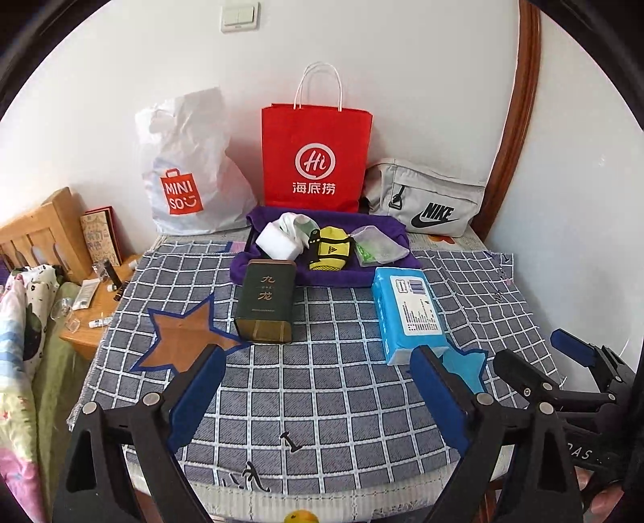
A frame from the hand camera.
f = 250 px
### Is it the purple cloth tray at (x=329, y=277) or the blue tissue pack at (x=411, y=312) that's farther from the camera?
It's the purple cloth tray.

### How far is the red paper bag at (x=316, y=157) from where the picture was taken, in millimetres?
About 480 millimetres from the camera.

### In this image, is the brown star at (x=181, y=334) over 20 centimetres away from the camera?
yes

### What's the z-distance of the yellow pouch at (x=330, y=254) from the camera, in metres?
Approximately 0.472 metres.

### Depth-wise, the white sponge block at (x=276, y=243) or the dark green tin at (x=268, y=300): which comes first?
It's the dark green tin.

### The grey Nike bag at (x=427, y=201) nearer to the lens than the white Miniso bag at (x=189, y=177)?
no

